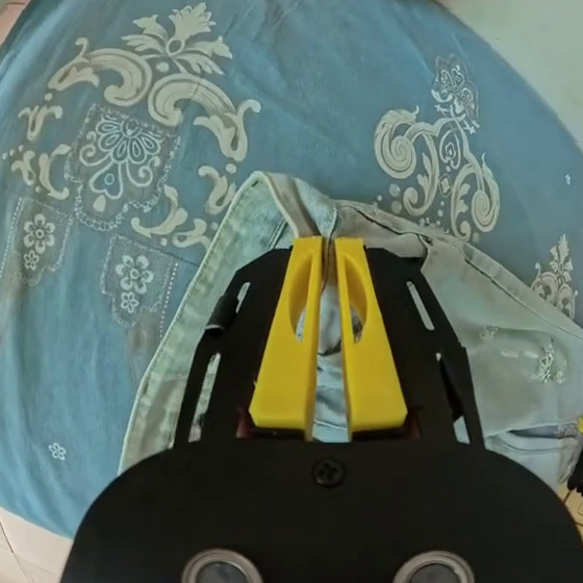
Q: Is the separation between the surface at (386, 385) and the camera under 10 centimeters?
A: Yep
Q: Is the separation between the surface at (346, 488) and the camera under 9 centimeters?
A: Yep
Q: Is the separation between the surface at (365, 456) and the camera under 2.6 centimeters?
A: Nope
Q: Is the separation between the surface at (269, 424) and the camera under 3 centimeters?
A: Nope
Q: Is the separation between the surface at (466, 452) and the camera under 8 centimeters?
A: Yep
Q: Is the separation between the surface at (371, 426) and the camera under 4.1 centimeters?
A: Nope
